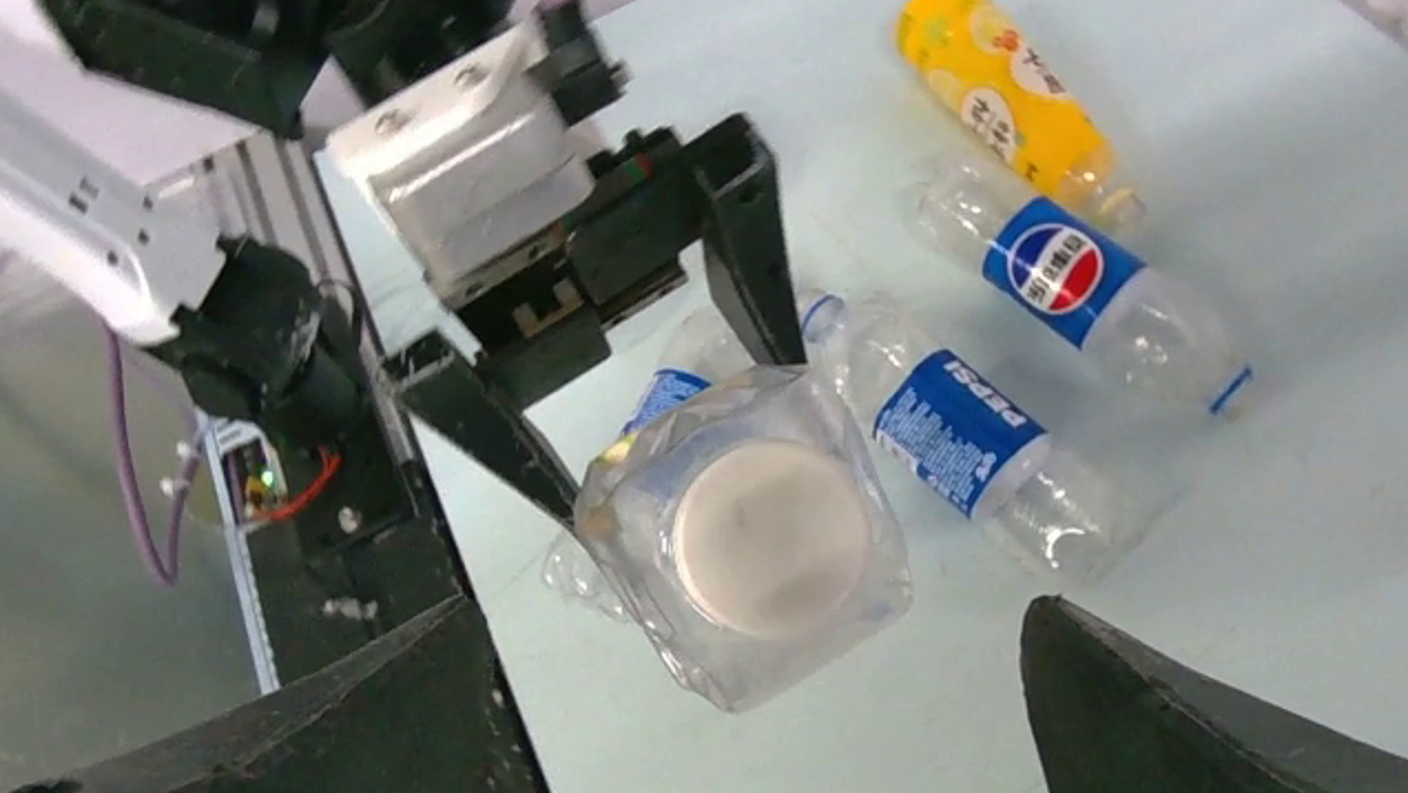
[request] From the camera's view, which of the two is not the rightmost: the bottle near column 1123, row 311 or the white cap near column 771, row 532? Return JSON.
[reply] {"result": "the white cap"}
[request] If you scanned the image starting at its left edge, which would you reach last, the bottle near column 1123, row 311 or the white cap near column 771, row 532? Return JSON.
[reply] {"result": "the bottle"}
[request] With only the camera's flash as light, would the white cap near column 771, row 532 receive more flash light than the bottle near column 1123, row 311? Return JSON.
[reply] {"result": "yes"}
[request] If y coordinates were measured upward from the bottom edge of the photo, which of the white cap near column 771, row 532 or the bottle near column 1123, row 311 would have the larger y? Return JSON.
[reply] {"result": "the bottle"}
